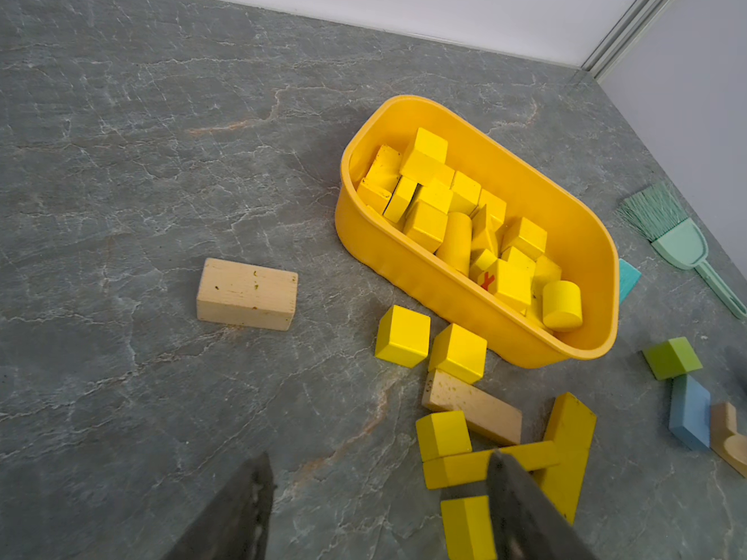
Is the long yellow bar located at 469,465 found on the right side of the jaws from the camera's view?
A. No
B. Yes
B. Yes
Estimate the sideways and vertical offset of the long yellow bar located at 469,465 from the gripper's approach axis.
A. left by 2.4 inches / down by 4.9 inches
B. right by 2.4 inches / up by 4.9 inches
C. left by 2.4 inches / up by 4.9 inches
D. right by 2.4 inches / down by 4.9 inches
D. right by 2.4 inches / down by 4.9 inches
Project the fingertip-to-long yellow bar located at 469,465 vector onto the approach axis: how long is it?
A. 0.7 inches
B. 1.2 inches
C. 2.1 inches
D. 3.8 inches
D. 3.8 inches
